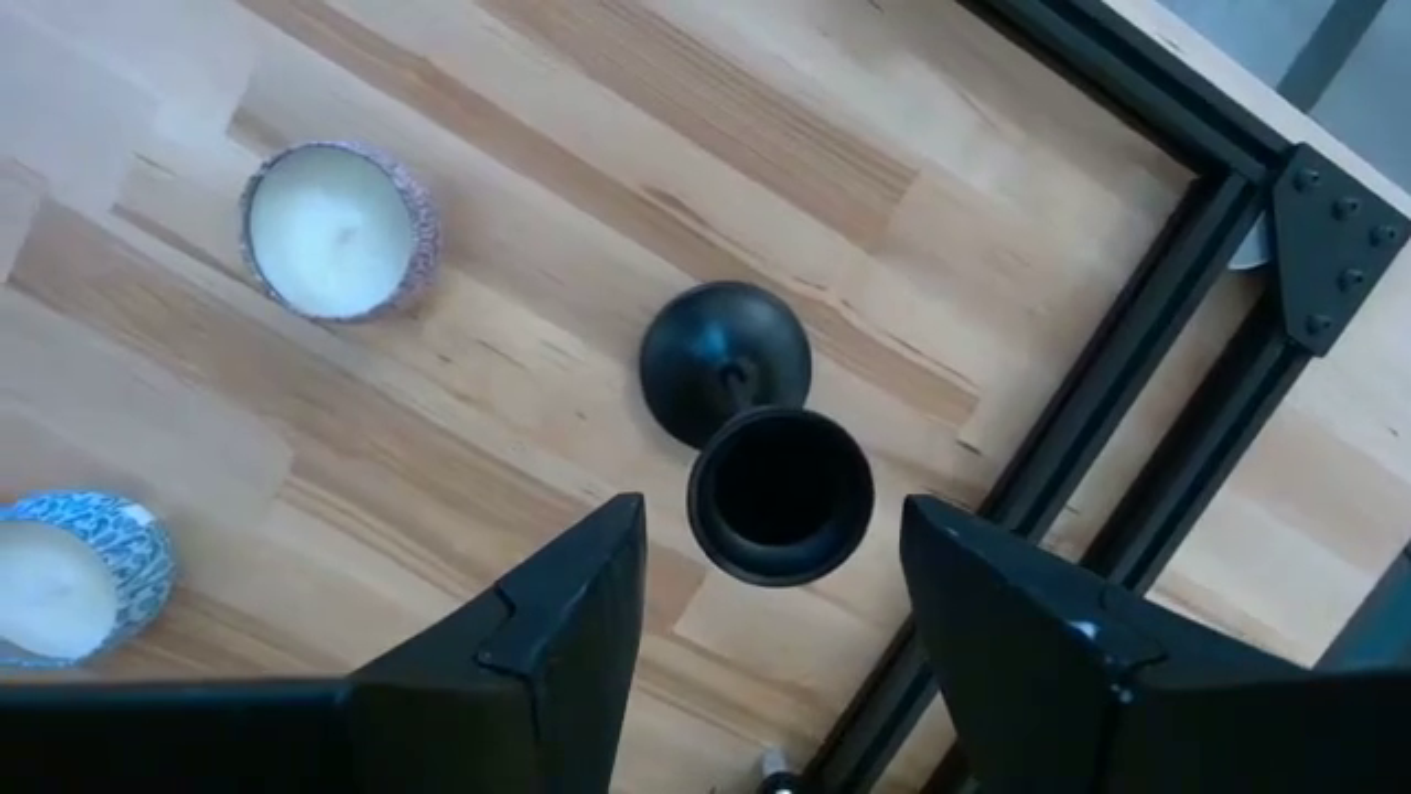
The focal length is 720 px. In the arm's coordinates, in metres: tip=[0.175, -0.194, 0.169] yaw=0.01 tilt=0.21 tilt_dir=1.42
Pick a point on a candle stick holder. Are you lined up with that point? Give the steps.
Candle stick holder: pixel (750, 451)
Going straight down, the gripper lands at: (772, 476)
Error right in the picture ~ -0.005 m
Error up in the picture ~ 0.005 m
Picture right, in the arm's axes = (cos(yaw), sin(yaw)) = (cos(0.01), sin(0.01)) = (1.000, 0.010)
Picture up, in the arm's axes = (-sin(yaw), cos(yaw)) = (-0.010, 1.000)
Move = error right * picture right + error up * picture up = -0.005 * (1.000, 0.010) + 0.005 * (-0.010, 1.000) = (-0.005, 0.005) m
Goal = tip + move = (0.175, -0.194) + (-0.005, 0.005) = (0.170, -0.189) m
Distance to move = sqrt((-0.005)**2 + 0.005**2) = 0.007 m
Lined up (within 0.02 m)? 0.007 < 0.02, so yes
